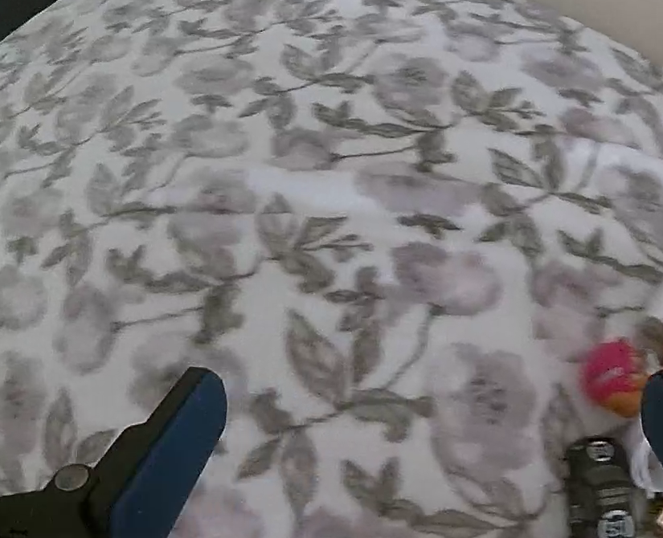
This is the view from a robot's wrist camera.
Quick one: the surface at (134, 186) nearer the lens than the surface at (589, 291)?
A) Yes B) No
B) No

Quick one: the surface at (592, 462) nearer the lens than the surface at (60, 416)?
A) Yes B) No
A) Yes

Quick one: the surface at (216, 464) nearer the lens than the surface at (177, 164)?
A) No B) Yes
B) Yes

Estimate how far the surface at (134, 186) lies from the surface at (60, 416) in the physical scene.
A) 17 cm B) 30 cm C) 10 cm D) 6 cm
A) 17 cm

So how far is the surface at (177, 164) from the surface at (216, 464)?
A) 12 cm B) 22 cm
B) 22 cm

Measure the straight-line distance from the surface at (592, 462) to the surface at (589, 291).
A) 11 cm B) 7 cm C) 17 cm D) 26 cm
A) 11 cm

